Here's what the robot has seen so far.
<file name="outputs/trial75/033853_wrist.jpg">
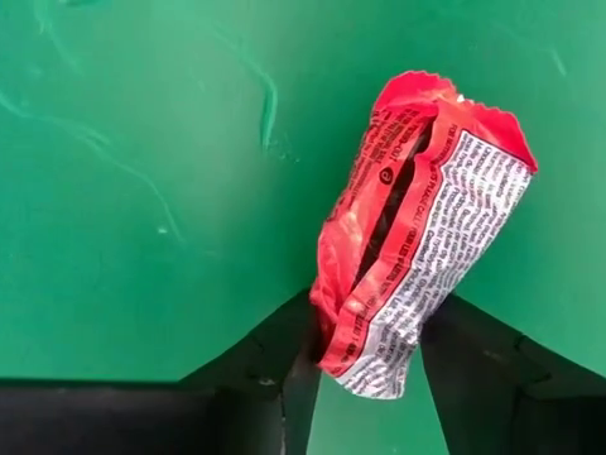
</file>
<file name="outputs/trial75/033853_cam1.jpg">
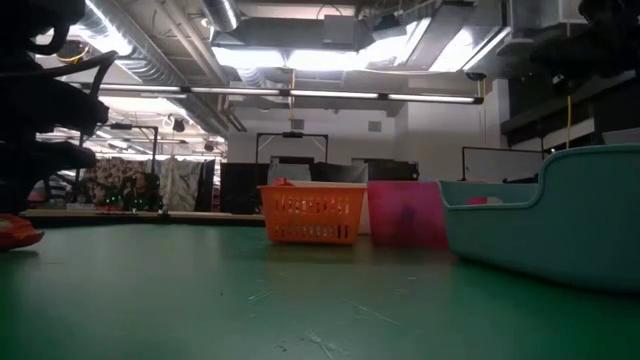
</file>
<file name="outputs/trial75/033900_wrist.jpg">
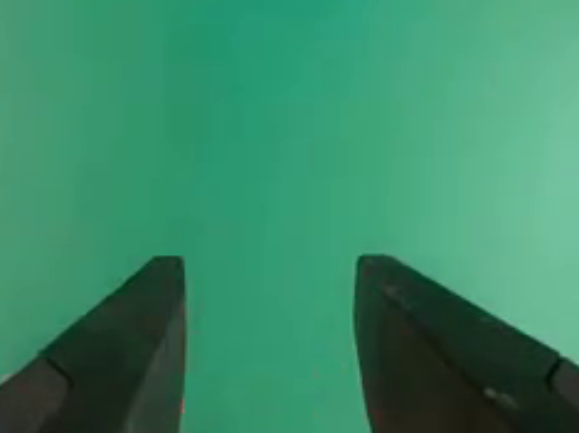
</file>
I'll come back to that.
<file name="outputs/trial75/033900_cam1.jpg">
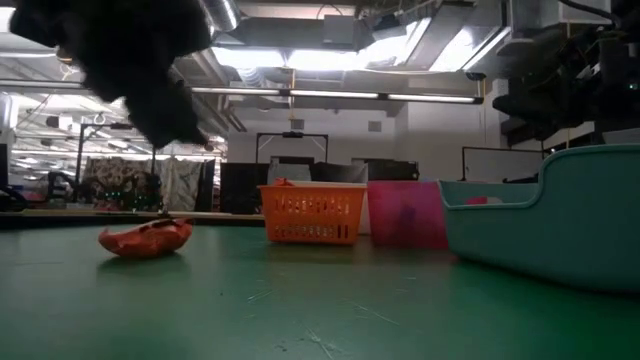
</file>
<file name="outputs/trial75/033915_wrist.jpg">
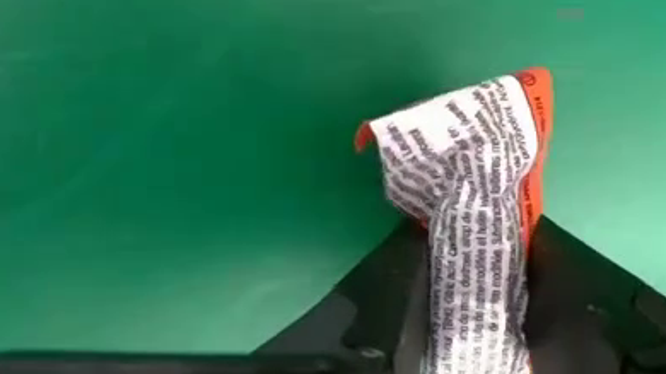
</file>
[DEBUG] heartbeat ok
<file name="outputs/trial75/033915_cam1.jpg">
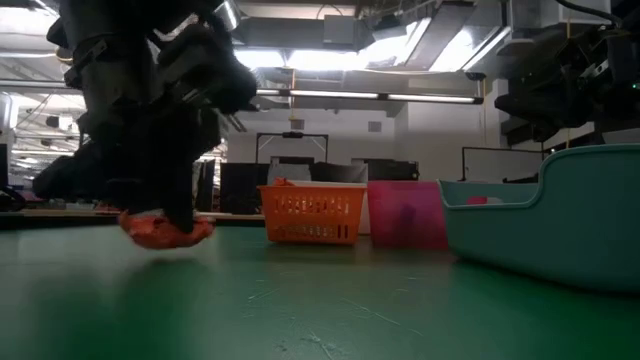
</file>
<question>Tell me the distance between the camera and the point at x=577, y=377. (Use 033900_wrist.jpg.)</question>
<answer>About 0.075m.</answer>
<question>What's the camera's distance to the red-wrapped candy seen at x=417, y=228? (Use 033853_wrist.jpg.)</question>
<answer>The camera is 0.079m from the red-wrapped candy seen at x=417, y=228.</answer>
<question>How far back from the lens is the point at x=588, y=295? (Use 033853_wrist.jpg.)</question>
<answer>The depth is 0.109m.</answer>
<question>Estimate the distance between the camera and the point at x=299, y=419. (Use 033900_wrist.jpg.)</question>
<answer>It's roughly 0.195m from the lens.</answer>
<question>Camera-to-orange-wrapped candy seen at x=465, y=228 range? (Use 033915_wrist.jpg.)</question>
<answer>0.087m or so.</answer>
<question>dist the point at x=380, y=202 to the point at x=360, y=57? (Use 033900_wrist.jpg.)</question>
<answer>Straight line: 0.047m.</answer>
